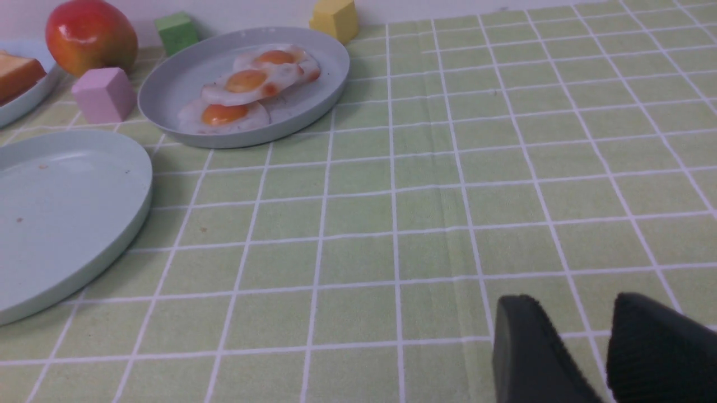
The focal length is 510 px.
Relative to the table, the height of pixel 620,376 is 0.13 m.
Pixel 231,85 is 0.02 m above the table.
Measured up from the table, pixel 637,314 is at 0.14 m.
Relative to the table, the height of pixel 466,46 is 0.00 m.
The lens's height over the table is 0.23 m.
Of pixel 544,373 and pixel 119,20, pixel 119,20 is lower.
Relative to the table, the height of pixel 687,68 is 0.00 m.
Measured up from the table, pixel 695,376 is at 0.15 m.
